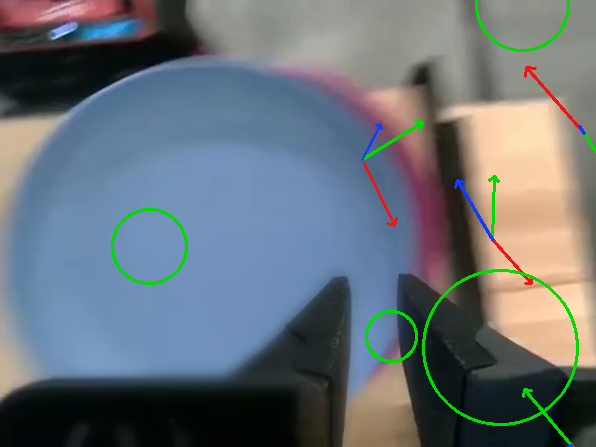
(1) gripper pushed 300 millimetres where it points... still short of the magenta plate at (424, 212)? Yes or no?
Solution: No
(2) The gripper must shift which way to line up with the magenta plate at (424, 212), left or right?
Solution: right
